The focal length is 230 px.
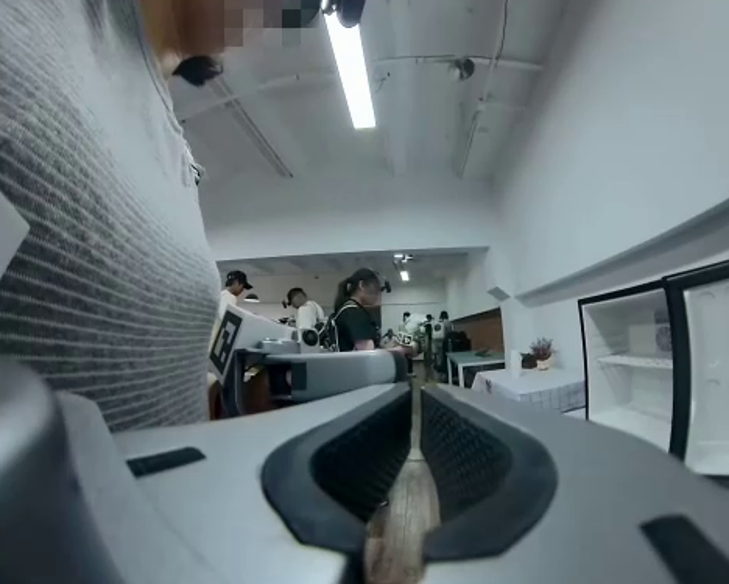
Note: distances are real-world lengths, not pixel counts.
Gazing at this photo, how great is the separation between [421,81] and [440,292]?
360.6 cm

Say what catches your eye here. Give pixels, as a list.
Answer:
- fridge (717, 355)

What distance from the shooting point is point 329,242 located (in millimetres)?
2851

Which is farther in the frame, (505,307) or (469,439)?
(505,307)

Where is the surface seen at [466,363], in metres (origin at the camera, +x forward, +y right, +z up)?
(2.717, 1.241, -0.919)

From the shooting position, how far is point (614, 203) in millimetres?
762

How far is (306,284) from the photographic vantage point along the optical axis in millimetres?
4739

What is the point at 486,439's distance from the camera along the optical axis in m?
0.06

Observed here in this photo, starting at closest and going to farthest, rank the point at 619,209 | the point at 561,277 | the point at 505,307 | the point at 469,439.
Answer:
the point at 469,439, the point at 619,209, the point at 561,277, the point at 505,307

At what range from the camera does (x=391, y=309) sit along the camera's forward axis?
4636mm

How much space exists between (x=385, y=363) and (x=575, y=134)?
1825 mm

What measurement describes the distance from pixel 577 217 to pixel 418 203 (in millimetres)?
1843

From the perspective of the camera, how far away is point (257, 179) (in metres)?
3.15

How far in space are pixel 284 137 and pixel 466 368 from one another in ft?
11.56

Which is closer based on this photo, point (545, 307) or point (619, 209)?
point (619, 209)

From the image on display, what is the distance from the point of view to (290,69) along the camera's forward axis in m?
1.45

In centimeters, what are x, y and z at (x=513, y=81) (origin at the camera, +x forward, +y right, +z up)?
(122.1, 112.0, 169.3)

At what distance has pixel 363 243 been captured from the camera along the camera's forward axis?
9.050ft
